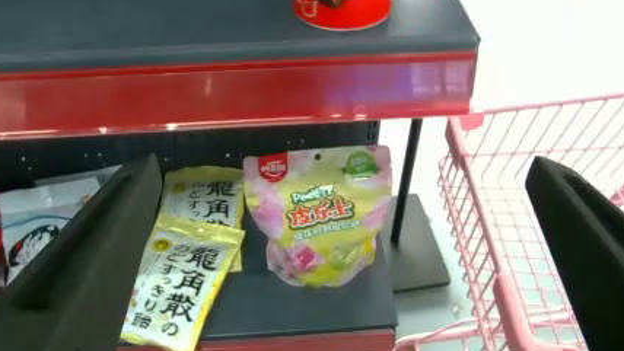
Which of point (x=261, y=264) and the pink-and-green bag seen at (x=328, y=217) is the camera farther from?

It would be point (x=261, y=264).

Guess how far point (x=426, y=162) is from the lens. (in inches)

It's about 62.0 inches away.

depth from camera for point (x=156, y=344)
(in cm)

That's 56.2 centimetres.

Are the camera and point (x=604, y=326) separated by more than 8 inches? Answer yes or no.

no

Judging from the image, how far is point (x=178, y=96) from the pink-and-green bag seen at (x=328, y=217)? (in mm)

It's about 304 millimetres.

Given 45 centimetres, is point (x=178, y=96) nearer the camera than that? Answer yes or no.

yes

